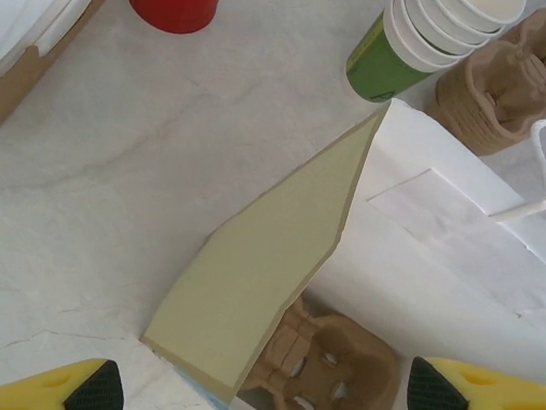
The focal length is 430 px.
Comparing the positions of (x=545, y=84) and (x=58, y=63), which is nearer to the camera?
(x=58, y=63)

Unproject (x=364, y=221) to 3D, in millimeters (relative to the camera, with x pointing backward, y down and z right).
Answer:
(-217, 9, 46)

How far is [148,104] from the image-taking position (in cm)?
39.5

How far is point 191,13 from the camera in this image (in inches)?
15.79

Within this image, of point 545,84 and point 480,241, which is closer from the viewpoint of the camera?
point 480,241

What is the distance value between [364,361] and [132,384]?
0.652ft

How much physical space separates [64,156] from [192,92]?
0.134m

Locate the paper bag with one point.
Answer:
[258,273]

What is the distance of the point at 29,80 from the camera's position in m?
0.344

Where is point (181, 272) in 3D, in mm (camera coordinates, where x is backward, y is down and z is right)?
(-368, 59, -80)

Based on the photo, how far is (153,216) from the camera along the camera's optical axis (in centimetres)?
37.2

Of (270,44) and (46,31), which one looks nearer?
(46,31)

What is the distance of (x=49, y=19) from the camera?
0.327m

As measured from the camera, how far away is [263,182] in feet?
1.373

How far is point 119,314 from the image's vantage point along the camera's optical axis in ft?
1.119

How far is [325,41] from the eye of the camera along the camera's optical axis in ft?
1.611

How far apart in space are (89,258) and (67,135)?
109 millimetres

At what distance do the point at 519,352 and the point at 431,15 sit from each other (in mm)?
263
